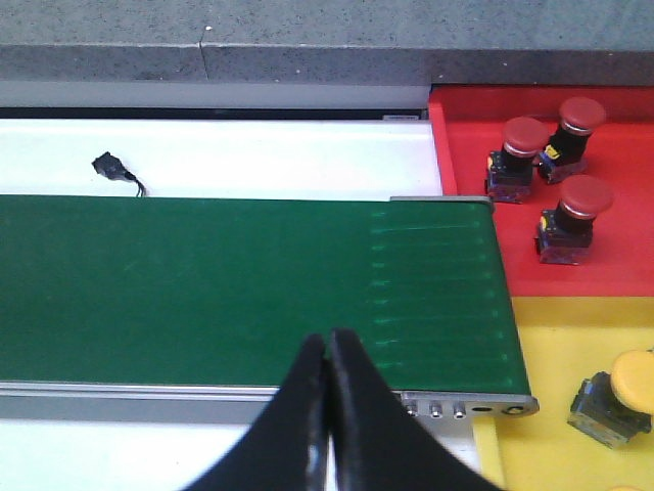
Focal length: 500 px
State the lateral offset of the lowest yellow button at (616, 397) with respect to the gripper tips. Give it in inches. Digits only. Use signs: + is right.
+6.5
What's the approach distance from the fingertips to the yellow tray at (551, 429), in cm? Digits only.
18.3
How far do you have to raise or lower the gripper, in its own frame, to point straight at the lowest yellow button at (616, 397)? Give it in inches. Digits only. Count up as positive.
-4.8
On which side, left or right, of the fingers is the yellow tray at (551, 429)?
right
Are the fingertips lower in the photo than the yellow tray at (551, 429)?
no
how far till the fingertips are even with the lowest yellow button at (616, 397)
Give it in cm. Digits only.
14.7
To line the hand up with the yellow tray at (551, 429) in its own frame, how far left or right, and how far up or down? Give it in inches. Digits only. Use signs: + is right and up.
+6.0, -7.0
